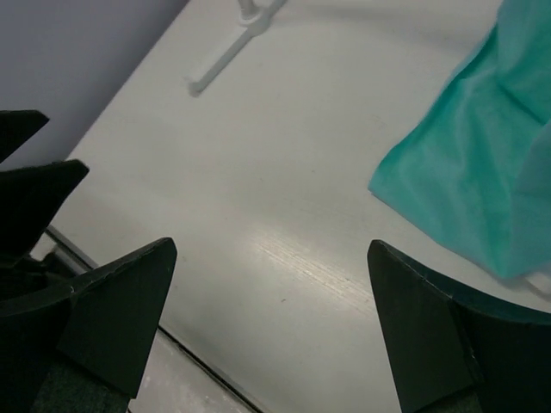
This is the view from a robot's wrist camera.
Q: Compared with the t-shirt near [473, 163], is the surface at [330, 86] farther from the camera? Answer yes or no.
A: yes
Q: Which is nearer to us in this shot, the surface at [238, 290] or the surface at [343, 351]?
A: the surface at [343, 351]
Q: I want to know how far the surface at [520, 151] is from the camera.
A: 0.388 meters
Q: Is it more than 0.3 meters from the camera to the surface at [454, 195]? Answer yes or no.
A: yes
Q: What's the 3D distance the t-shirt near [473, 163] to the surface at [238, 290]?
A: 0.326 meters
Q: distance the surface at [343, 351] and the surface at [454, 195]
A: 0.215 meters
